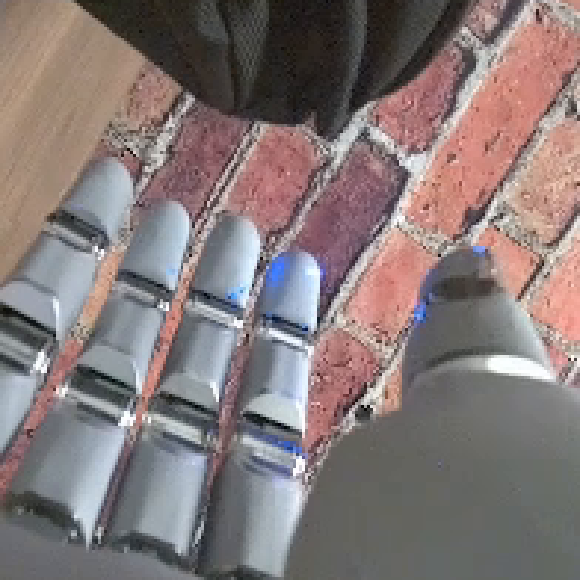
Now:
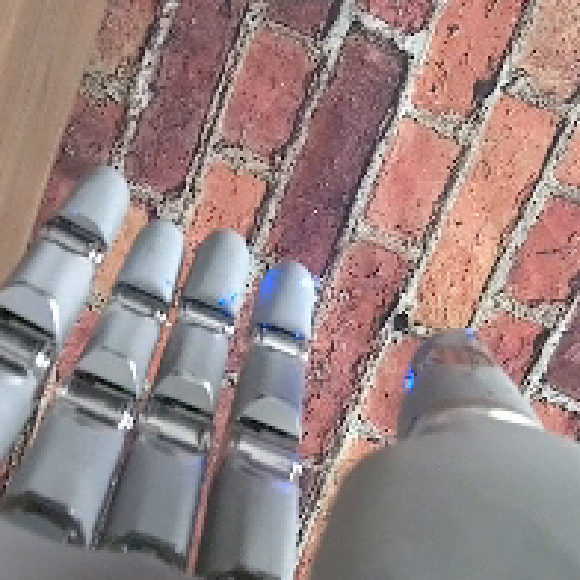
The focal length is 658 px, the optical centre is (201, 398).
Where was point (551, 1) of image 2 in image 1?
[546, 152]
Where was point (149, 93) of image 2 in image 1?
[165, 154]
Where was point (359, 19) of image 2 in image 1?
[368, 131]
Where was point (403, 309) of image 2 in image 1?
[367, 402]
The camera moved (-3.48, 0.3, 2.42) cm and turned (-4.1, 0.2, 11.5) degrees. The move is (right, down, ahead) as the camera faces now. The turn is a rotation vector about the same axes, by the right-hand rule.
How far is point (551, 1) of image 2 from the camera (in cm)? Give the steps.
In image 1: (546, 152)
Lens distortion: small, but non-square pixels can throw off triangulation
Estimated depth ≈ 52.5 cm
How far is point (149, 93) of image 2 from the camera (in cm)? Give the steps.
In image 1: (165, 154)
Lens distortion: small, but non-square pixels can throw off triangulation
Estimated depth ≈ 55.0 cm
